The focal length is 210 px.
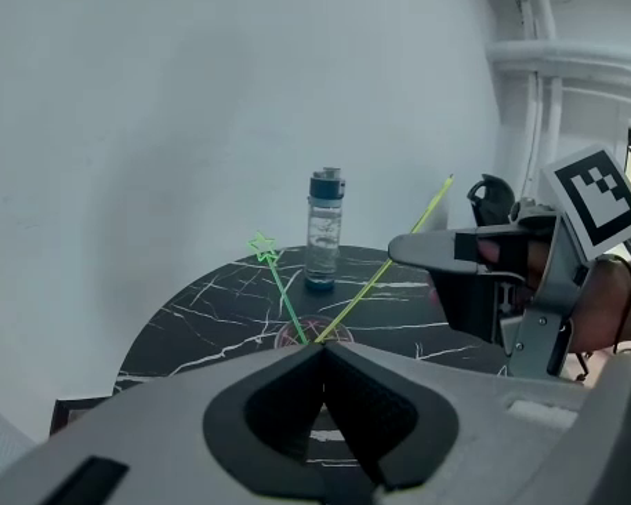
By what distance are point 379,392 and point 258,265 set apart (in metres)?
0.512

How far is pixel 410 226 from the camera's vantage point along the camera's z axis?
110.8cm

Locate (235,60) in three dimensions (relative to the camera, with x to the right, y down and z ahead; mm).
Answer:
(-233, -536, 428)

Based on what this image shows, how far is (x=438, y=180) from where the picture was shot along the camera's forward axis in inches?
42.11

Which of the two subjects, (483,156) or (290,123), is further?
(483,156)

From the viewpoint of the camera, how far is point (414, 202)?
104.0cm

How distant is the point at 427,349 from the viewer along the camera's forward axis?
316mm

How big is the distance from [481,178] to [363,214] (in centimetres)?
124.1

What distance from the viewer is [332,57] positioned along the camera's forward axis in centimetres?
53.7

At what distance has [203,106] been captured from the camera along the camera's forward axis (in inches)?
17.95

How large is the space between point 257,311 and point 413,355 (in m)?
0.292

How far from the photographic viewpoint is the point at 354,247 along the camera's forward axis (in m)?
0.687

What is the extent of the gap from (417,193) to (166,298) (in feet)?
4.031

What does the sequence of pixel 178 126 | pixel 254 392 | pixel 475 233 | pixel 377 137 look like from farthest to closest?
1. pixel 377 137
2. pixel 178 126
3. pixel 475 233
4. pixel 254 392

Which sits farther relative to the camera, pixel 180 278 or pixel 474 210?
pixel 474 210

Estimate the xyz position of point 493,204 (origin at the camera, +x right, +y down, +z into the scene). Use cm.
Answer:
(77.5, -19.7, 71.6)

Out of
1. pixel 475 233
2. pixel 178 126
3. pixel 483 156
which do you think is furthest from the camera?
pixel 483 156

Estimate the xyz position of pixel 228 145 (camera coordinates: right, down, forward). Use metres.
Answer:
(-0.256, -0.308, 0.537)

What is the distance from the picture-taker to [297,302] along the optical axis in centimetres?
42.5

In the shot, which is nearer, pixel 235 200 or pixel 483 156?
pixel 235 200

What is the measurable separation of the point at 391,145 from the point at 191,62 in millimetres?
801

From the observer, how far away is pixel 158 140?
432 mm

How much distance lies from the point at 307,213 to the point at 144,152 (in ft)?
1.789
